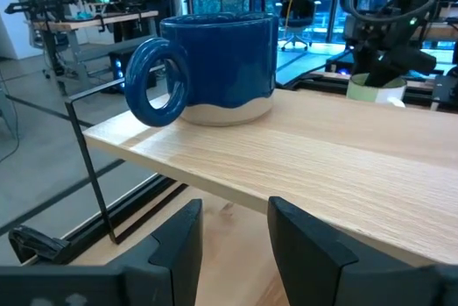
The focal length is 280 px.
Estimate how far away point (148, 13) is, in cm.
304.0
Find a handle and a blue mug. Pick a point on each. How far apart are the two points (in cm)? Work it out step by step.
Handle: pixel (158, 48), depth ≈ 21.2 cm
Blue mug: pixel (215, 48), depth ≈ 22.5 cm
Difference across the image ≈ 4.3 cm
Depth difference = 22.5 - 21.2 = 1.3 cm
Straight-line distance = sqrt(difference across the image^2 + depth difference^2) = sqrt(4.3^2 + 1.3^2) = 4.5 cm
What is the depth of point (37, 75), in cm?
406.5
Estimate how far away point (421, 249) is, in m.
0.139
